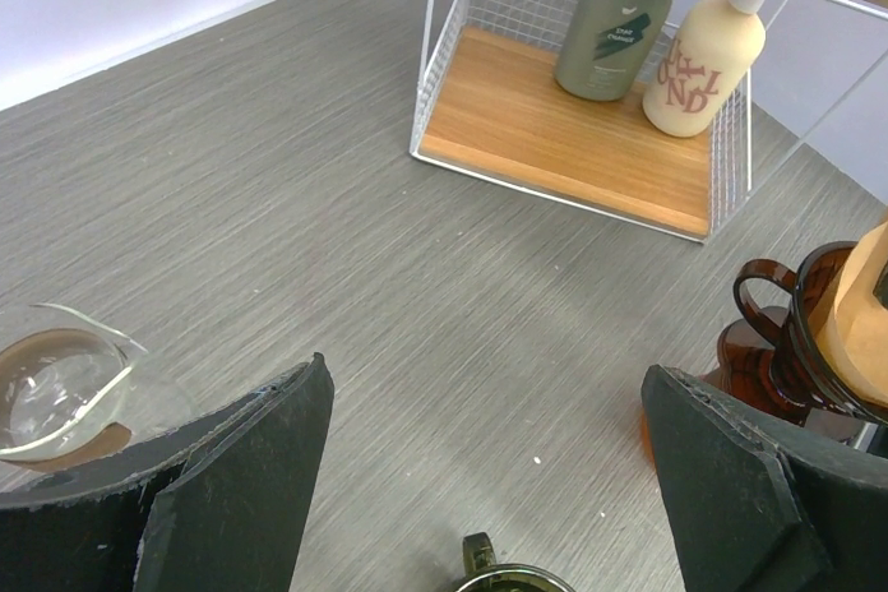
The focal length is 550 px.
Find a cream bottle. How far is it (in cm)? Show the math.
Pixel: (717, 45)
Endpoints: (674, 39), (737, 83)
Span in the image = √((737 - 674)² + (83 - 39)²) = 77 px
True span ≈ 7.3 cm
Distance = focal length · true span / span in the image = 550 · 7.3 / 77 = 52.1 cm
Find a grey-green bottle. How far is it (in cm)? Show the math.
Pixel: (586, 58)
Endpoints: (570, 28), (646, 56)
Span in the image = √((646 - 570)² + (56 - 28)²) = 81 px
True span ≈ 8.0 cm
Distance = focal length · true span / span in the image = 550 · 8.0 / 81 = 54.3 cm
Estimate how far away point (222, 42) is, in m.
0.54
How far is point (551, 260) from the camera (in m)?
0.50
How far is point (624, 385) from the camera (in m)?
0.46
